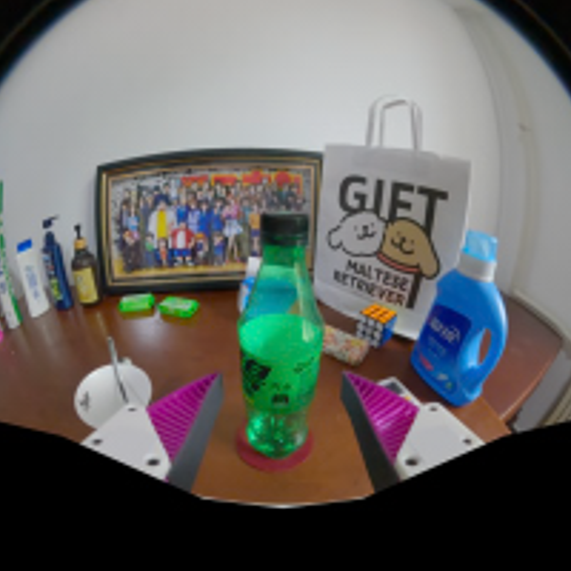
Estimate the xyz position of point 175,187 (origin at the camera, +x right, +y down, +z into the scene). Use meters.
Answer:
(-0.272, -0.243, 0.542)

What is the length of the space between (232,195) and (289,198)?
0.14 metres

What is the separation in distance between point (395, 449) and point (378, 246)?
1.376ft

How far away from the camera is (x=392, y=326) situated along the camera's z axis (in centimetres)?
44.1

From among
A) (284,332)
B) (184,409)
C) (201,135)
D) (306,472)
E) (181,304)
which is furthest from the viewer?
(201,135)

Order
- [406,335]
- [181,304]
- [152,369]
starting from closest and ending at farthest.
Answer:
[152,369], [406,335], [181,304]

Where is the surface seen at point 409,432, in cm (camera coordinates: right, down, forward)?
(5.1, 6.0, 7.9)

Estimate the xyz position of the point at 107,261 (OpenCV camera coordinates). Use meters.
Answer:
(-0.467, -0.062, 0.529)

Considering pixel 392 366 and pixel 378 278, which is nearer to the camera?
pixel 392 366

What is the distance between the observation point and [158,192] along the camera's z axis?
535mm

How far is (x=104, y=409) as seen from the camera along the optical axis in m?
0.20

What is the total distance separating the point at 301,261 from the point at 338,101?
2.174 ft

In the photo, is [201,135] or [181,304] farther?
[201,135]

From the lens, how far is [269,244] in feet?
0.49

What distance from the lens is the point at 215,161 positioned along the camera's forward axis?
0.54 metres

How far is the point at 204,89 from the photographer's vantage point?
0.48 m

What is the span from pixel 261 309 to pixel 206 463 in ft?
0.66

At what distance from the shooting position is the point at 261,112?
53.9cm

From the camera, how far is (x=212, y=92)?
1.599 feet

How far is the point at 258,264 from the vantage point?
473mm

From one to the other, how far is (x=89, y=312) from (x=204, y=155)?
48.0 centimetres

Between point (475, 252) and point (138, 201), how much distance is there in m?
0.69

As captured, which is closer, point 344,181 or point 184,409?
point 184,409
